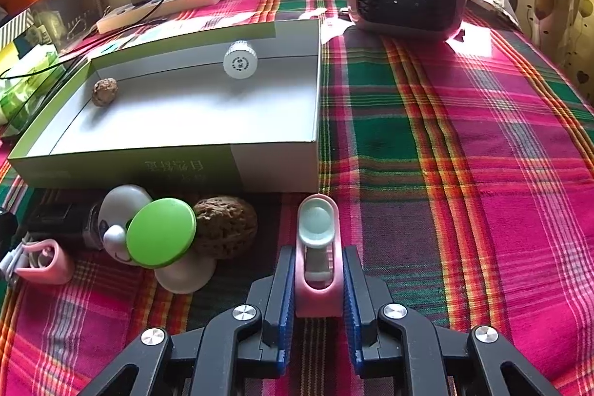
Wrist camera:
Prompt: How wide does the hand have to open to take the pink clip near (x=318, y=238) in cm? Roughly is fine. Write numbers in words.
Response: two centimetres

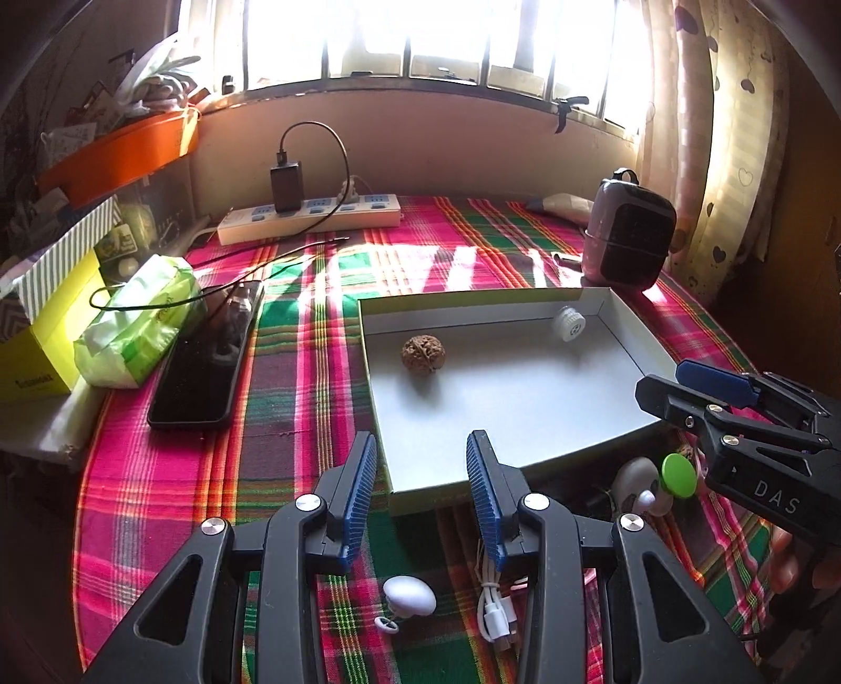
Prompt: How wide does the hand have to open to take the walnut in cm? Roughly is fine. Write numbers in words.
Response: three centimetres

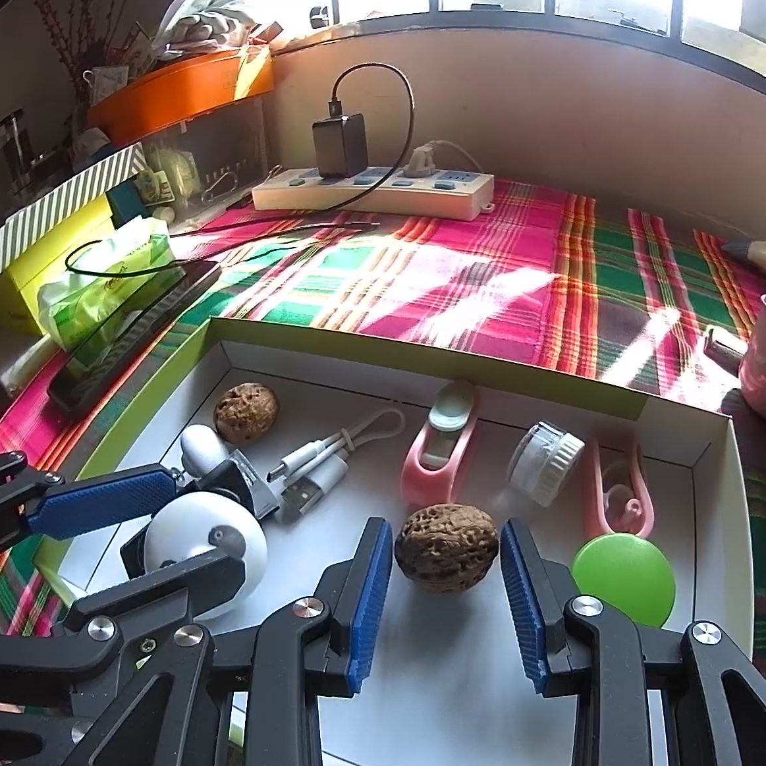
Prompt: How wide does the hand have to open to take the white round gadget near (x=545, y=457) in cm? Roughly is fine. Write numbers in words.
Response: two centimetres

